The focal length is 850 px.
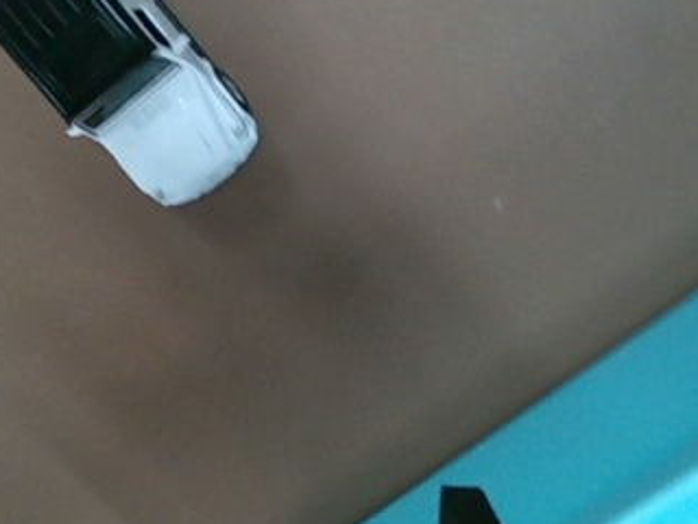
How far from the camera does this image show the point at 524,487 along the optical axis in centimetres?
32.1

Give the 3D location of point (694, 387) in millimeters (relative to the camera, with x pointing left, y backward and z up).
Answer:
(-115, -302, -42)

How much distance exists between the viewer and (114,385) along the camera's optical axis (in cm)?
36.9

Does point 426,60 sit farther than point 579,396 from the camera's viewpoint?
No

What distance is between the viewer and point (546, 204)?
13.62 inches

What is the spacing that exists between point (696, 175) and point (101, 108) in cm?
23.0

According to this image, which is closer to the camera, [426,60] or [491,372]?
[426,60]

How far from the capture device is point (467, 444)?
38.0 cm

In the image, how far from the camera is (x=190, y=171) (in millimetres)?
310

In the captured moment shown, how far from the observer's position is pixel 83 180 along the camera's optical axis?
34.0cm

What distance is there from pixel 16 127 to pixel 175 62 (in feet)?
0.29

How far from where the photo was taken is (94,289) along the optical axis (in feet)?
1.16

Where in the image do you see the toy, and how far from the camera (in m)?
[99, 44], 0.280 m

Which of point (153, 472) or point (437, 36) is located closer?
point (437, 36)

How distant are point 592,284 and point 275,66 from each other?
0.511 ft

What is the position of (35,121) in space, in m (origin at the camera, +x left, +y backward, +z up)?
(0.128, -0.332, 0.058)

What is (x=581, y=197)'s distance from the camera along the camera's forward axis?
34.5 cm

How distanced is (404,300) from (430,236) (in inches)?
1.15
